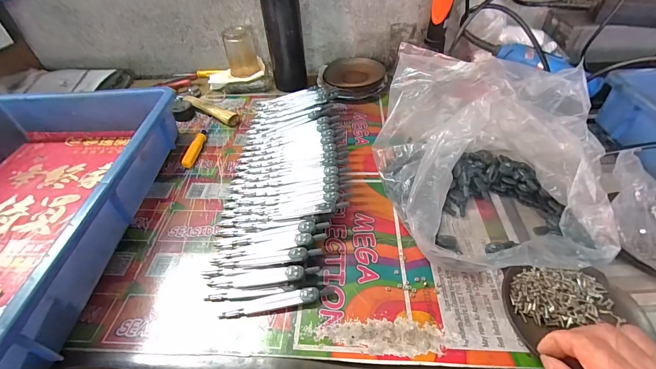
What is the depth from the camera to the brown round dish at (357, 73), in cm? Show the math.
Edge pixels: (322, 73), (385, 73)
Physical span across the view ≈ 11.9 cm
Span in pixels = 385 − 322 = 63 px
Focal length ≈ 310 px
Distance from the camera = focal length × physical span / span in pixels = 310 × 11.9 / 63 = 58.6 cm
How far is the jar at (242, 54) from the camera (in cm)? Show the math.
Edge pixels: (235, 25), (247, 77)
Physical span across the view ≈ 10.4 cm
Span in pixels = √((247 − 235)² + (77 − 25)²) = 53 px
Distance from the camera = focal length × physical span / span in pixels = 310 × 10.4 / 53 = 60.8 cm
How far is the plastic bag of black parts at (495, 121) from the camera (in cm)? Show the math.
Edge pixels: (372, 152), (604, 152)
Physical span across the view ≈ 27.5 cm
Span in pixels = 604 − 372 = 232 px
Distance from the camera = focal length × physical span / span in pixels = 310 × 27.5 / 232 = 36.7 cm
